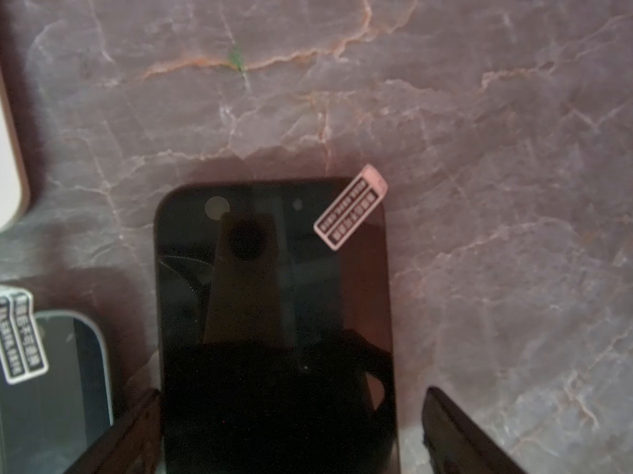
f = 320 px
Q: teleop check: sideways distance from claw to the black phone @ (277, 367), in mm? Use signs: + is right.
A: -4
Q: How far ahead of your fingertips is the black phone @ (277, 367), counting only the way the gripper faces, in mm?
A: 6
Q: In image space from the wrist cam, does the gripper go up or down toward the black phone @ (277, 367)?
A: up
